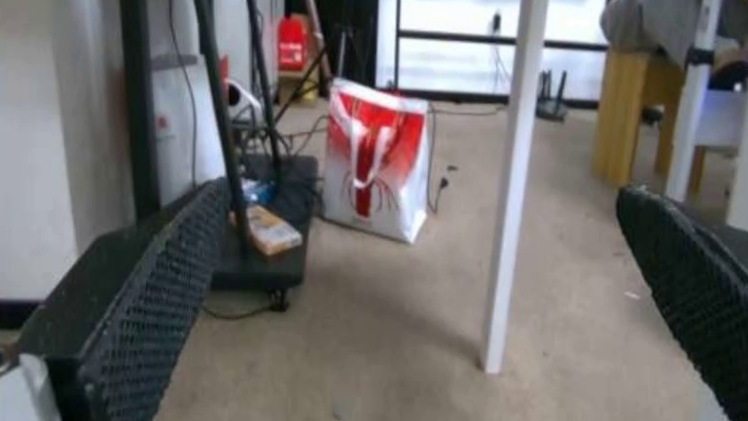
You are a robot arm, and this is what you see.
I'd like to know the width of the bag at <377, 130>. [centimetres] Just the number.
29.8
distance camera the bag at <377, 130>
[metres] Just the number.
1.320
